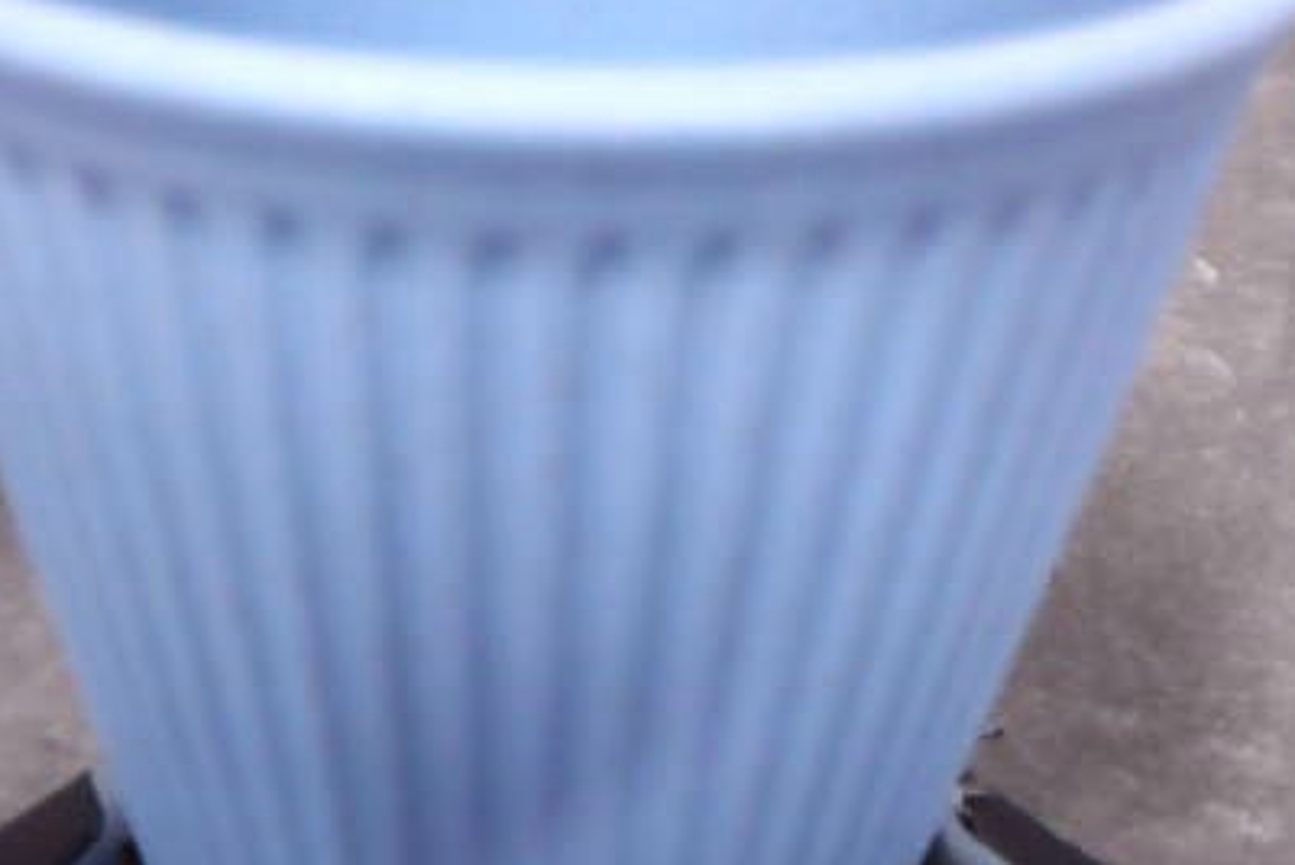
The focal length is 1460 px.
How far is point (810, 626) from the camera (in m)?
0.068
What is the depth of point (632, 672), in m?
0.068
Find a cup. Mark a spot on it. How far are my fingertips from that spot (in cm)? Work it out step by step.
Where the fingertips would meet: at (535, 782), depth ≈ 13.4 cm
Cup: at (545, 474), depth ≈ 6.0 cm
Forward = object depth - fingertip depth = 6.0 - 13.4 = -7.4 cm
Right of the fingertips ≈ 0.0 cm
Down from the fingertips ≈ -2.7 cm
Distance = √(forward² + right² + down²) = √((-7.4)² + 0.0² + (-2.7)²) = 7.9 cm
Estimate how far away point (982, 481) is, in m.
0.066
